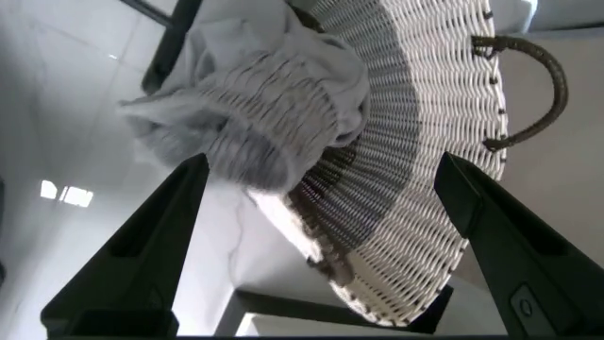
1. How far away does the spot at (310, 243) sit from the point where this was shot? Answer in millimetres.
approx. 283 mm
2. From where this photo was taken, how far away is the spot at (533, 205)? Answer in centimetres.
approx. 81.4 cm
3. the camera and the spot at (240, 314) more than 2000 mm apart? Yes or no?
no
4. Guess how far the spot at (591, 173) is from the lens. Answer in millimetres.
approx. 745 mm
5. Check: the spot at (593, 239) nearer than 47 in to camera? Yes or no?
yes
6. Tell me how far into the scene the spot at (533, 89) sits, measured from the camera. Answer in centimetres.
approx. 91.2 cm
